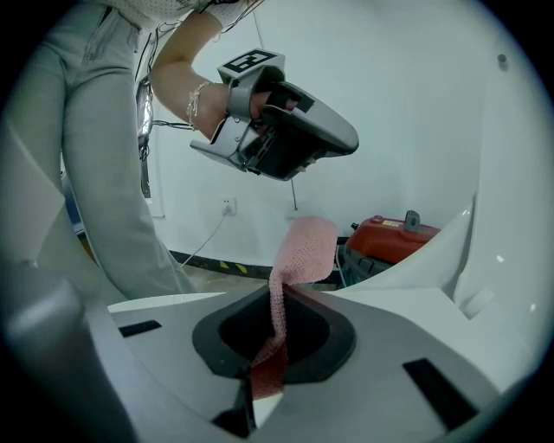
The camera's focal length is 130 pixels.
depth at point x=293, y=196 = 0.57 m
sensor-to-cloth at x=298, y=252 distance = 0.11 m
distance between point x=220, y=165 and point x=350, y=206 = 0.63 m
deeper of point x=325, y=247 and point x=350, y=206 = point x=350, y=206
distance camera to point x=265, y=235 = 0.64 m
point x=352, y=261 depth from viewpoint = 0.32 m
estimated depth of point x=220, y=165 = 0.57 m
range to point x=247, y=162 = 0.16 m
